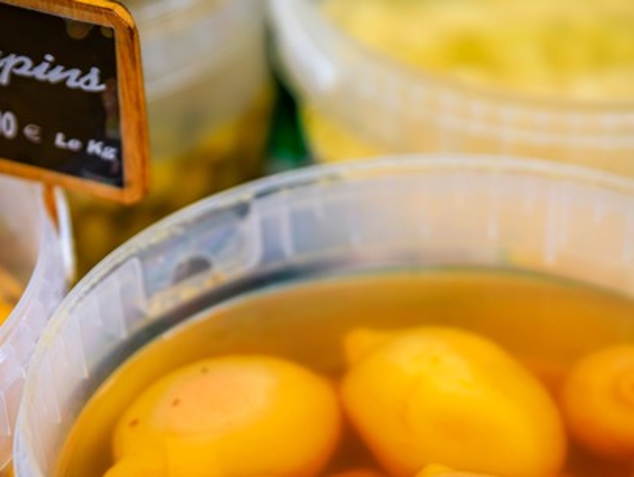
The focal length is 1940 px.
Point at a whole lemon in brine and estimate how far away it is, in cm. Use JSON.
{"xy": [224, 427], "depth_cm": 52.3}
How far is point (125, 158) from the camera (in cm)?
53.3
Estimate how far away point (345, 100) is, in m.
0.697
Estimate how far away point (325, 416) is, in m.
0.540
